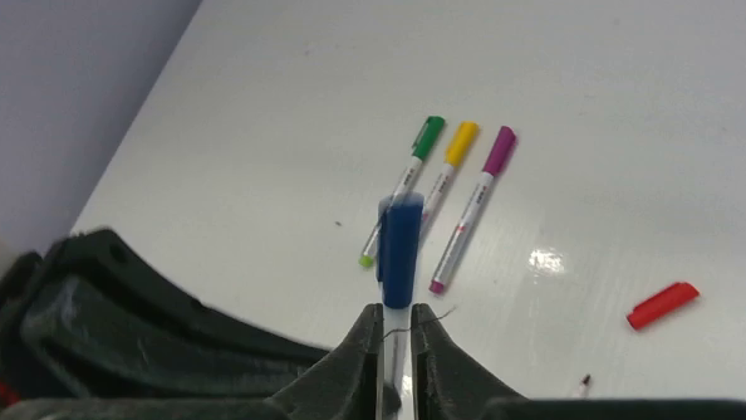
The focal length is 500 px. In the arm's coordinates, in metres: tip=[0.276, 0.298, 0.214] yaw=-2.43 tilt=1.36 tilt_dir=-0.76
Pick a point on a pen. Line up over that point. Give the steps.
Pen: at (506, 137)
Spot straight below the gripper: (526, 411)
Error right in the picture ≈ 0.011 m (measured parallel to the ground, though from here the point appears left of the landing spot)
Error up in the picture ≈ 0.201 m
Picture right, in the arm's axes = (cos(yaw), sin(yaw)) = (cos(-2.43), sin(-2.43)) = (-0.757, -0.653)
Picture up, in the arm's axes = (-sin(yaw), cos(yaw)) = (0.653, -0.757)
Move = error right * picture right + error up * picture up = 0.011 * (-0.757, -0.653) + 0.201 * (0.653, -0.757) = (0.123, -0.159) m
Target = tip + move = (0.276, 0.298) + (0.123, -0.159) = (0.399, 0.139) m
Distance to move = sqrt(0.123^2 + (-0.159)^2) = 0.201 m
Lined up before the move (within 0.02 m)? 0.201 >= 0.02, so no
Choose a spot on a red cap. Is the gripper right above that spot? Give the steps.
Red cap: at (678, 293)
Spot straight below the gripper: (526, 411)
Error right in the picture ≈ 0.101 m
Error up in the picture ≈ 0.060 m
Picture right, in the arm's axes = (cos(yaw), sin(yaw)) = (cos(-2.43), sin(-2.43)) = (-0.757, -0.653)
Picture up, in the arm's axes = (-sin(yaw), cos(yaw)) = (0.653, -0.757)
Move = error right * picture right + error up * picture up = 0.101 * (-0.757, -0.653) + 0.060 * (0.653, -0.757) = (-0.037, -0.111) m
Target = tip + move = (0.276, 0.298) + (-0.037, -0.111) = (0.239, 0.187) m
Distance to move = sqrt((-0.037)^2 + (-0.111)^2) = 0.117 m
Lined up (within 0.02 m)? 0.117 >= 0.02, so no
